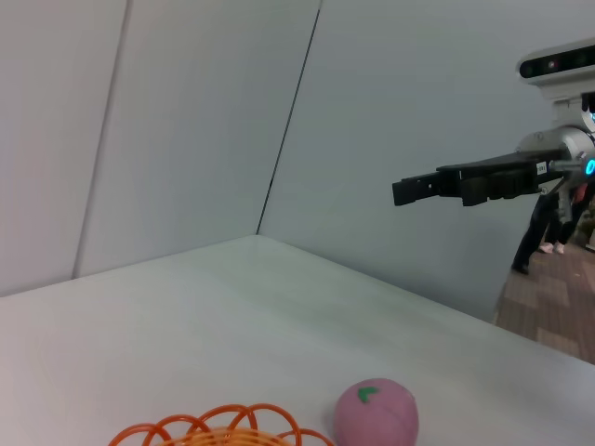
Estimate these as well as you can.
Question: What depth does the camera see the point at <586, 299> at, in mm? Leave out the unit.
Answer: 3356

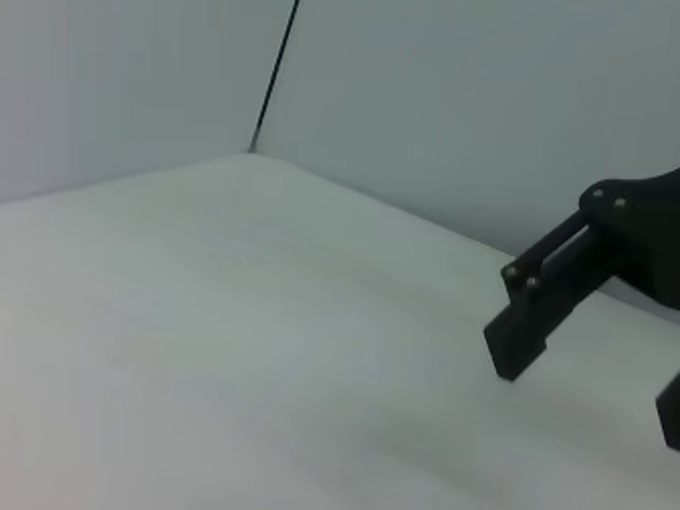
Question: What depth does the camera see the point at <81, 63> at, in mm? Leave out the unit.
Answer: 667

